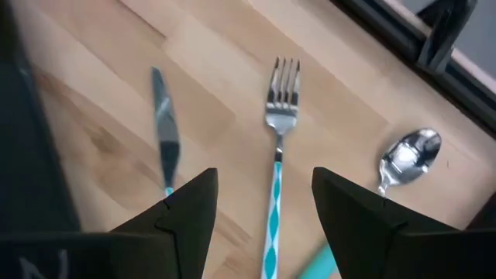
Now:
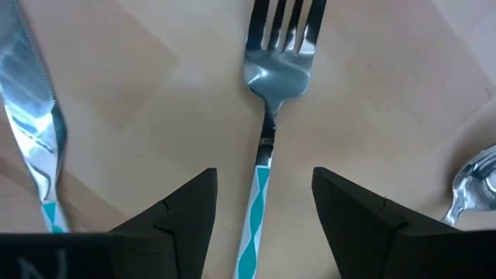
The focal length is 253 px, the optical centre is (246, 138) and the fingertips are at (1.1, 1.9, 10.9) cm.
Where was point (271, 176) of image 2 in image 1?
[283, 167]
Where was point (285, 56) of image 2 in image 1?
[285, 110]
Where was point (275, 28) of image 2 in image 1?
[279, 98]
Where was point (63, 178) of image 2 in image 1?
[174, 175]
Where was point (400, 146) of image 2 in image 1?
[347, 150]
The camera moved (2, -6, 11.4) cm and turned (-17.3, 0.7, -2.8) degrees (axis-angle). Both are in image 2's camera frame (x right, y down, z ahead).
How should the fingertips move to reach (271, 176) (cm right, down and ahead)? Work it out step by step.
Match in image 1: (283, 167)
Lens distortion: small
Without the rotation = (283, 167) rotated by (17.3, -0.7, 2.8) degrees = (281, 92)
Shift in y = 92 - 176 = -84 px
Pixels from centre = 92 - 138 = -46 px
Depth = (focal length * move down - pixels from centre * move ahead) / shift = (253 * (-6) - (-46) * 11.4) / (-84) = (-1518 - (-524.4)) / (-84) = -993.6 / (-84) = 11.8 cm
Right of the camera = (x - centre x) * depth / focal length = (271 - 246) * 11.8 / 253 = 1.2 cm
Down from the camera = (y - centre y) * depth / focal length = (176 - 138) * 11.8 / 253 = 1.8 cm
From the fingertips = (right, down, depth) - fingertips = (1.2, 1.8, 11.8) - (1.1, 1.9, 10.9) = (0.1, -0.1, 0.9) cm
Would the fingertips close on that exact spot? maybe
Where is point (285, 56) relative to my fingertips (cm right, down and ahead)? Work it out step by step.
Match in image 1: (285, 110)
Lens distortion: small
Without the rotation = (285, 110) rotated by (17.3, -0.7, 2.8) degrees = (288, 30)
Shift in y = 30 - 56 = -26 px
Pixels from centre = 30 - 138 = -108 px
Depth = (focal length * move down - pixels from centre * move ahead) / shift = (253 * (-6) - (-108) * 11.4) / (-26) = (-1518 - (-1231.2)) / (-26) = -286.8 / (-26) = 11.0 cm
Right of the camera = (x - centre x) * depth / focal length = (285 - 246) * 11.0 / 253 = 1.7 cm
Down from the camera = (y - centre y) * depth / focal length = (56 - 138) * 11.0 / 253 = -3.6 cm
From the fingertips = (right, down, depth) - fingertips = (1.7, -3.6, 11.0) - (1.1, 1.9, 10.9) = (0.6, -5.5, 0.1) cm
Would the fingertips close on that exact spot? no
